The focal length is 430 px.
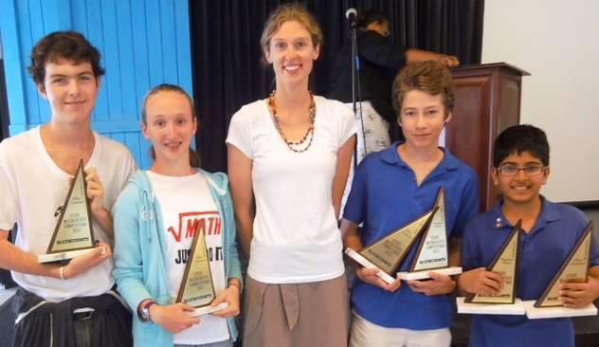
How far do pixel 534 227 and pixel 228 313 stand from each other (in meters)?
0.93

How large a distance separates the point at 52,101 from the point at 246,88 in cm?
214

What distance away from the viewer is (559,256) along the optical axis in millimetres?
1264

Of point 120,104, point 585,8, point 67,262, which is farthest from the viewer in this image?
point 585,8

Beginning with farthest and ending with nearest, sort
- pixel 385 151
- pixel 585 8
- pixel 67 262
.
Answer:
pixel 585 8 > pixel 385 151 > pixel 67 262

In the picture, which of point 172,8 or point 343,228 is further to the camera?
point 172,8

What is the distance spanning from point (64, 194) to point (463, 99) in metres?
1.88

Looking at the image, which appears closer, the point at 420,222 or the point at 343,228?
the point at 420,222

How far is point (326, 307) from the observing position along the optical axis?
128 cm

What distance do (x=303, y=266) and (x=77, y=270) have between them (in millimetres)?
613

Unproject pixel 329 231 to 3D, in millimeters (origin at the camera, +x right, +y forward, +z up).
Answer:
(89, 1292, -174)

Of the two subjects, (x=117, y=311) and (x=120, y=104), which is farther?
(x=120, y=104)

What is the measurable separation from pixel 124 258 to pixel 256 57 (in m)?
2.37

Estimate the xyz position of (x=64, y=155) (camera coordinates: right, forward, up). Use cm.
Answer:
(-67, 124, 5)

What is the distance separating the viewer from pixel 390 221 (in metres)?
1.33

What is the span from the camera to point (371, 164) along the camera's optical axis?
1.40m

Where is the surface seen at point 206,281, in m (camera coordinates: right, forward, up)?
(-0.25, 1.17, -0.29)

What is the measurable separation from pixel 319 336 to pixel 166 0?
2.30 metres

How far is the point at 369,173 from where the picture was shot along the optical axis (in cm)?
139

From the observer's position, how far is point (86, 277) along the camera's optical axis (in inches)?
48.2

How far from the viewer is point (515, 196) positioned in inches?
51.8

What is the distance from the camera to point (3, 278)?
2.82m

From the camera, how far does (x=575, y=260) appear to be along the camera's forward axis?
3.92 ft
